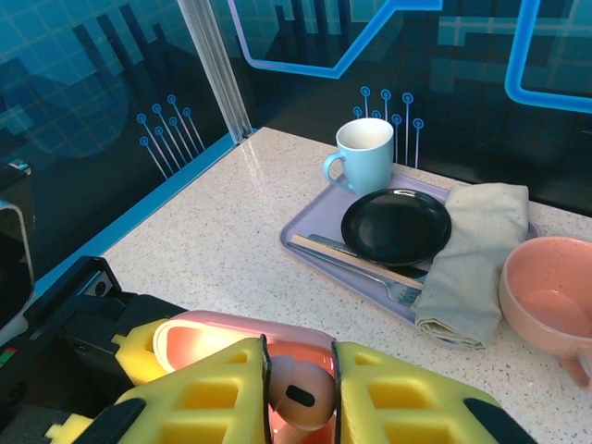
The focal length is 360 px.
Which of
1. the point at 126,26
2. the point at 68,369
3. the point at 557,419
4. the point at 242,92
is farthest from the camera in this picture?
the point at 242,92

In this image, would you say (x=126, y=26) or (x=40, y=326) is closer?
(x=40, y=326)

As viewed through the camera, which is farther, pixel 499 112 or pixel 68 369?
pixel 499 112

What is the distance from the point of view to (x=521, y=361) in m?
0.38

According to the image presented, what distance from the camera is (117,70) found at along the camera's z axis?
623 millimetres

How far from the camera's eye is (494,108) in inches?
18.67

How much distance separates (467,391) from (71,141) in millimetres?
701

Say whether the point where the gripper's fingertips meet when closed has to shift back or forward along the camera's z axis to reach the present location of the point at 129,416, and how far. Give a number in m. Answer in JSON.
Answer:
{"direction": "back", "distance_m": 0.035}

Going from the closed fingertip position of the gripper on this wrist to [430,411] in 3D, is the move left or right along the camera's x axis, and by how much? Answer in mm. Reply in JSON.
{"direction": "right", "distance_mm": 20}

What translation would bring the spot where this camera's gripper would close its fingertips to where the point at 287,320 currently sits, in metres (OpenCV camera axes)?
(-0.014, 0.087, 0.373)

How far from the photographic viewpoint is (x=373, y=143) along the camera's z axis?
0.56 metres

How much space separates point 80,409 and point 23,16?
60.7 centimetres

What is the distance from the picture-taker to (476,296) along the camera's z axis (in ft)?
1.30

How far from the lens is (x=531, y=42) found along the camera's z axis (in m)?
0.40

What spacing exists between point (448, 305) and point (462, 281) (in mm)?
42

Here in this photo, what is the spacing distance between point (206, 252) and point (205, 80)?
398 mm

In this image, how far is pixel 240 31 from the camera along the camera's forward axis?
0.68 meters

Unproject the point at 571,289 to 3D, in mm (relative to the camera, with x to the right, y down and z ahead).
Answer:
(298, 69, 390)

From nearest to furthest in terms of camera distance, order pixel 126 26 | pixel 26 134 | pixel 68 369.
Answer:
pixel 68 369
pixel 26 134
pixel 126 26

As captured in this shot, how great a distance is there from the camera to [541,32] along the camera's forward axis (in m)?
0.39

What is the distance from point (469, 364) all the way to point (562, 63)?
0.35 metres

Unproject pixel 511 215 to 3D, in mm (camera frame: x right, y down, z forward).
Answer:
(275, -14, 460)

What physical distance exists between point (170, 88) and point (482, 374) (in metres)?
0.70

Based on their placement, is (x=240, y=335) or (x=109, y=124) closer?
(x=240, y=335)

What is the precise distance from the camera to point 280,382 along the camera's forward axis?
0.08 m

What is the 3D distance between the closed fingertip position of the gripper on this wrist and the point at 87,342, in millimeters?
74

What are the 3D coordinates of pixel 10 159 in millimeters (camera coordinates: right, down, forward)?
(-439, -101, 549)
